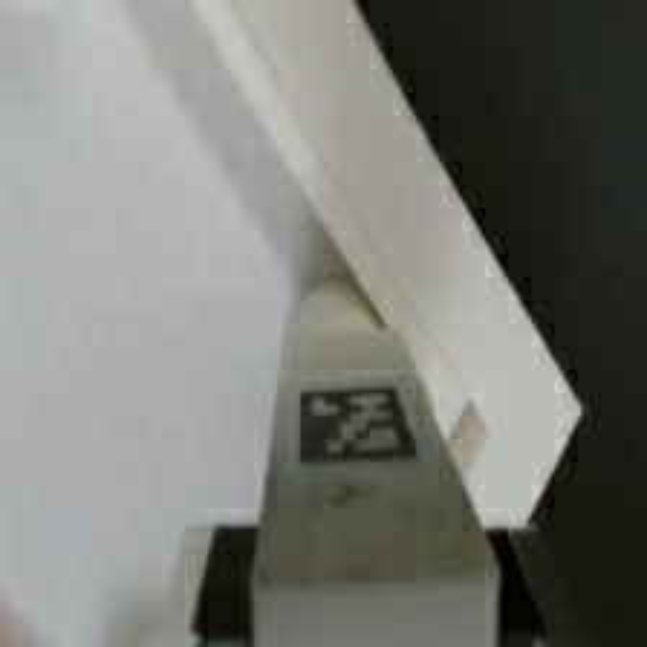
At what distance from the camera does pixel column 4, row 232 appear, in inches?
5.4 inches
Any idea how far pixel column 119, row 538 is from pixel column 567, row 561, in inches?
6.2 inches
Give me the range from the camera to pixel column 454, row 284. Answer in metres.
0.124 metres
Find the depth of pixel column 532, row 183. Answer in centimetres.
15.0 centimetres
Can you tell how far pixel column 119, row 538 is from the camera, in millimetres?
152 millimetres
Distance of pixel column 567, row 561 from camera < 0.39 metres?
yep
